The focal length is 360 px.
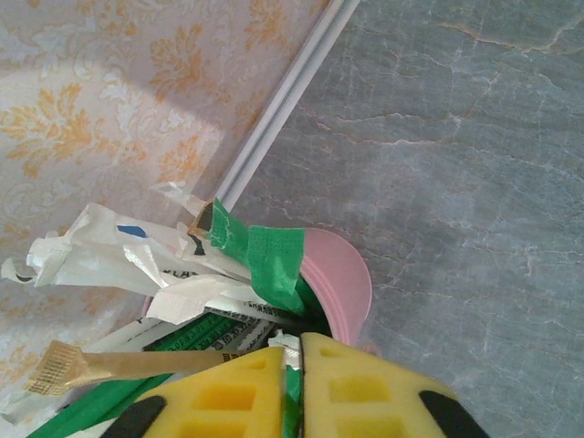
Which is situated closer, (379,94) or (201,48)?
(201,48)

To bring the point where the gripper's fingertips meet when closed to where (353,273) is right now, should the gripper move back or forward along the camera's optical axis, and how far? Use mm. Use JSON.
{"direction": "forward", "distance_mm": 167}

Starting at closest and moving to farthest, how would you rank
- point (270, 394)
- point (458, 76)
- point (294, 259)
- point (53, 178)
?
1. point (270, 394)
2. point (294, 259)
3. point (53, 178)
4. point (458, 76)

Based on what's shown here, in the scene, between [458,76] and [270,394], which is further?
[458,76]

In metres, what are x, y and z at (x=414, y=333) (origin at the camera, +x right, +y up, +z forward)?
(0.103, -0.092, 0.288)

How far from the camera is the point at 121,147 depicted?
25.1cm

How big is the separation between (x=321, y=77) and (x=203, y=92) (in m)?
0.103

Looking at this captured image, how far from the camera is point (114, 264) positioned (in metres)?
0.140

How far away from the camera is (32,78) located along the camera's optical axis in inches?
6.92

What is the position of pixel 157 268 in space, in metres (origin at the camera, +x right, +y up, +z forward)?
(-0.045, -0.017, 0.125)

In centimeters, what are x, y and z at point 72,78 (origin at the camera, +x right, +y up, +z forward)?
(-11.6, 7.6, 19.2)

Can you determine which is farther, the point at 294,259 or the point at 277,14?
the point at 277,14

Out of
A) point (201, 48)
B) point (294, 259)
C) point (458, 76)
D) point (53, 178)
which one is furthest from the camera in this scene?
point (458, 76)

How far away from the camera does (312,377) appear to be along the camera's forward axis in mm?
70

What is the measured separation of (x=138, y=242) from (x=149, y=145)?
16.7 centimetres

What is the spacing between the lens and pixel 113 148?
245 mm

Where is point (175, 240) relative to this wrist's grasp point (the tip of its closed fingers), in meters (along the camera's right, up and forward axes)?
(-0.041, 0.027, 0.034)

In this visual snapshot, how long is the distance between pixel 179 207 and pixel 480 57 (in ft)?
0.960

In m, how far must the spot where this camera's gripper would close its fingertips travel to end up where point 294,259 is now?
0.024

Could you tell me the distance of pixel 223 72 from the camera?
0.291 metres

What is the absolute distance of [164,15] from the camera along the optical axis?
0.707ft

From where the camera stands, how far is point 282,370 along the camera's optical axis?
0.077 metres

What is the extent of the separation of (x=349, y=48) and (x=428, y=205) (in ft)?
0.485

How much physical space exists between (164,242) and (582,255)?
0.936 ft

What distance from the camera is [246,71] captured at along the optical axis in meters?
0.316

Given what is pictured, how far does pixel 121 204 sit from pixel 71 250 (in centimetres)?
16.9

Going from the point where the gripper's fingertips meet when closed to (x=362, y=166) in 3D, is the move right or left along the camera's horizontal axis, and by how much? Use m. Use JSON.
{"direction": "right", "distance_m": 0.062}
